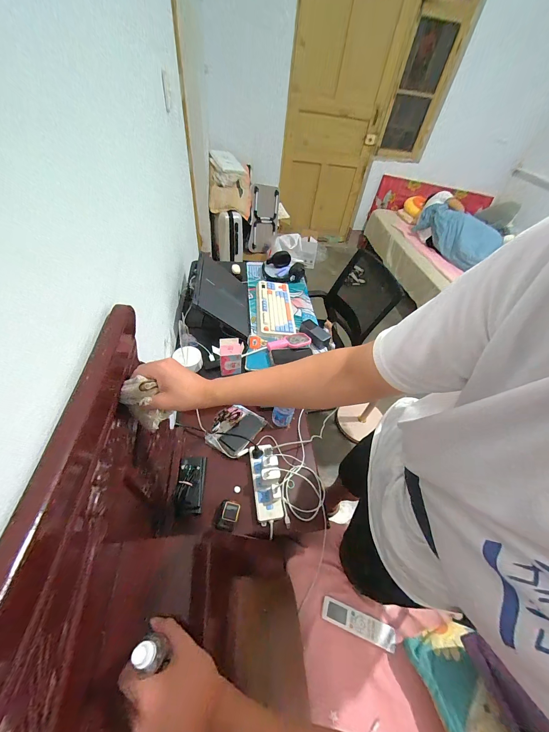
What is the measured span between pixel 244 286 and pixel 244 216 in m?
1.187

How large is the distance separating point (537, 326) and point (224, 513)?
0.746m

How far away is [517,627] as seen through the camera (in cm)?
22.3

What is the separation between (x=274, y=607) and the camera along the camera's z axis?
61.5 cm

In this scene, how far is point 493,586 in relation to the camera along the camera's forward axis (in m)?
0.251

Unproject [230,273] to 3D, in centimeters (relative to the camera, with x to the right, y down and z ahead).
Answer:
(-19.5, -41.0, 115.7)

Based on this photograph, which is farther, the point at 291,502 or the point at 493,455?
the point at 291,502

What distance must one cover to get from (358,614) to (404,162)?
285.3cm

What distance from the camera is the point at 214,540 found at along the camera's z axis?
66.9 cm

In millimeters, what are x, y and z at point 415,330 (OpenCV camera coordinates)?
(157, -40, 291)

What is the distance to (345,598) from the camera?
2.372ft

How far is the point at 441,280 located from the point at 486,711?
7.634 ft

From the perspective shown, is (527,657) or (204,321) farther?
(204,321)

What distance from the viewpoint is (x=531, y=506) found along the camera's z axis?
212 mm

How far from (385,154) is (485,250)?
1119 mm

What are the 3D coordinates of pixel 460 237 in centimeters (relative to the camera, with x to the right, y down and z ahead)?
(144.7, -100.3, 203.4)

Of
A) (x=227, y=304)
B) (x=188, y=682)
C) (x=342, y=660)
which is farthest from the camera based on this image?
(x=227, y=304)

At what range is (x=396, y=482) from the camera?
1.449 feet

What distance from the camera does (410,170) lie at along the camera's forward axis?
215.3 cm

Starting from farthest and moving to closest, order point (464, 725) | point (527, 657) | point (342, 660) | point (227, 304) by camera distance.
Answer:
point (227, 304)
point (342, 660)
point (464, 725)
point (527, 657)

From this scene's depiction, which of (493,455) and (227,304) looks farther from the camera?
(227,304)

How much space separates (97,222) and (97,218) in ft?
0.059

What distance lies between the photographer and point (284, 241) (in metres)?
2.197
